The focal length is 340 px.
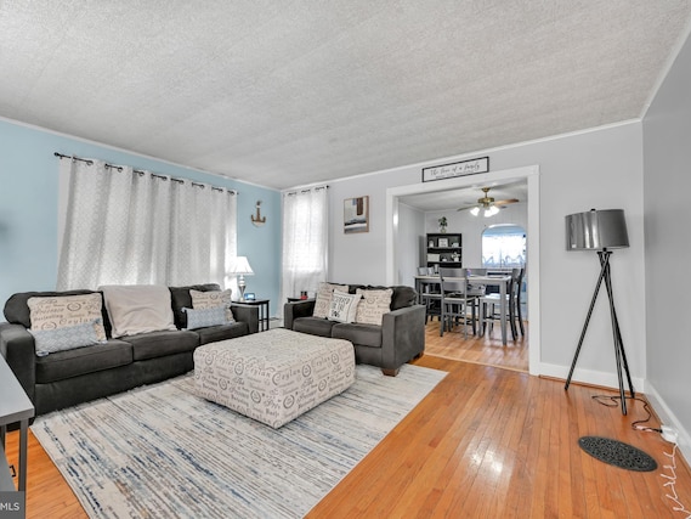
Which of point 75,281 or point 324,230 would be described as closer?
point 75,281

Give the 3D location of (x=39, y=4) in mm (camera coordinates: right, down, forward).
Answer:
(-1558, -1297, 1630)

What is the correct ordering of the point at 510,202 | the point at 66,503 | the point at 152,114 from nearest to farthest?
the point at 66,503 < the point at 152,114 < the point at 510,202

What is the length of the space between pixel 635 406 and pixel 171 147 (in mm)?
5012

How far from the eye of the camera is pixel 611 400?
2.94m

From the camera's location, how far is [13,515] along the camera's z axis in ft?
2.89

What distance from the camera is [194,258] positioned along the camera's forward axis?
4375mm

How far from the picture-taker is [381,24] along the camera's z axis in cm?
185

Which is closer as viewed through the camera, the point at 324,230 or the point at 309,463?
the point at 309,463

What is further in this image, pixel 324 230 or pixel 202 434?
pixel 324 230

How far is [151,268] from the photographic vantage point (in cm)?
395

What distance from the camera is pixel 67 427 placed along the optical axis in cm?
216

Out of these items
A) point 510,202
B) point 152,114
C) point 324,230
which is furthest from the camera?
point 510,202

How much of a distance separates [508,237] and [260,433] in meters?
7.15

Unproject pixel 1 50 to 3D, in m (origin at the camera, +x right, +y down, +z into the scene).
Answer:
(-2.12, -1.29, 1.97)

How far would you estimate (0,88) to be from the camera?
240 cm

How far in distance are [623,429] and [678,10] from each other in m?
2.53

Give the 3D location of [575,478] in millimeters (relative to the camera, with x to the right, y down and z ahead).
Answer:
(1207, 1155, 1842)

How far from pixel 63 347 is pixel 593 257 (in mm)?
4657

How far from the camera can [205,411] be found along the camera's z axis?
2.45m

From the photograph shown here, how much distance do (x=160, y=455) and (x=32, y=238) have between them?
2.64 meters

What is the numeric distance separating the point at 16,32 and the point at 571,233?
4.17m

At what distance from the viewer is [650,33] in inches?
78.2
